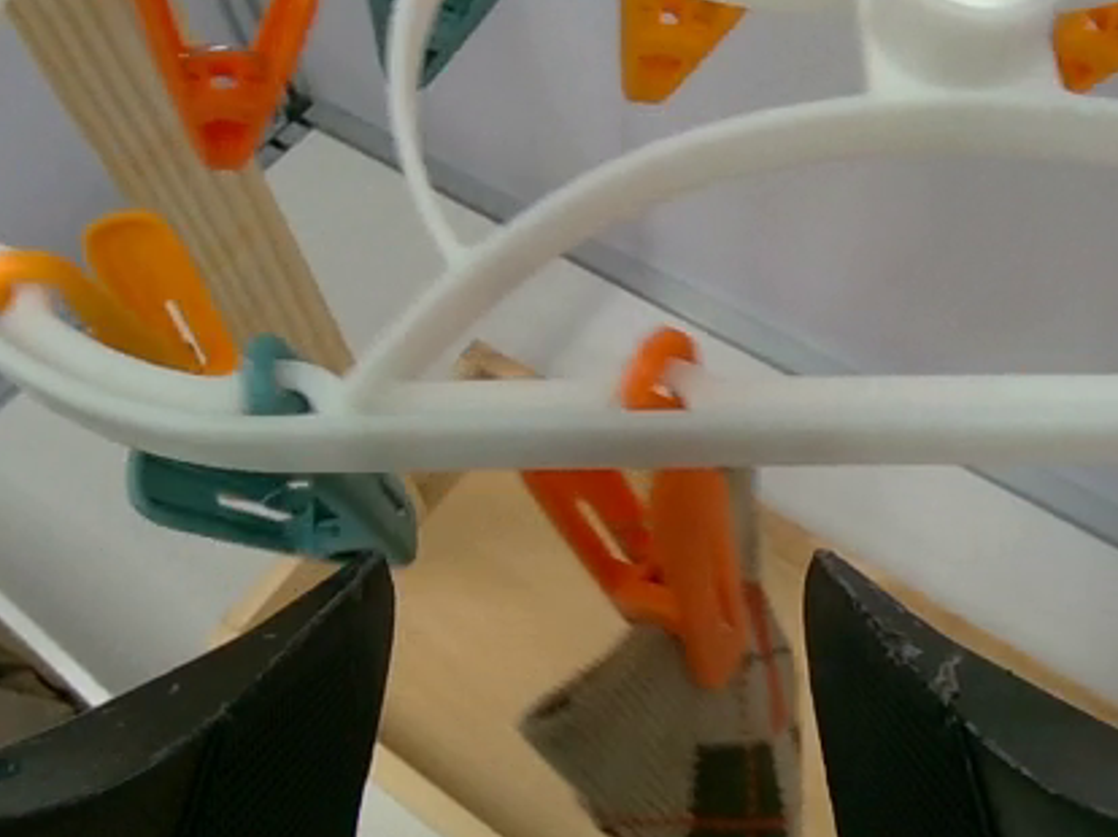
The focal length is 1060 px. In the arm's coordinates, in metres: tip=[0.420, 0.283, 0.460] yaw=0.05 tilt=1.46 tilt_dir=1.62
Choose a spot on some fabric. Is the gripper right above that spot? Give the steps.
Fabric: pixel (684, 770)
Going straight down, the gripper lands at: (606, 646)
Error right in the image ≈ 0.012 m
Error up in the image ≈ -0.016 m
Image right, in the arm's axes = (cos(yaw), sin(yaw)) = (cos(0.05), sin(0.05)) = (0.999, 0.050)
Image up, in the arm's axes = (-sin(yaw), cos(yaw)) = (-0.050, 0.999)
Move = error right · image right + error up · image up = 0.012 · (0.999, 0.050) + (-0.016) · (-0.050, 0.999) = (0.013, -0.015) m
New position = tip + move = (0.420, 0.283) + (0.013, -0.015) = (0.433, 0.268) m
Length of the move = √(0.013² + (-0.015)²) = 0.01985 m
Lined up (within 0.02 m)? 0.01985 < 0.02, so yes
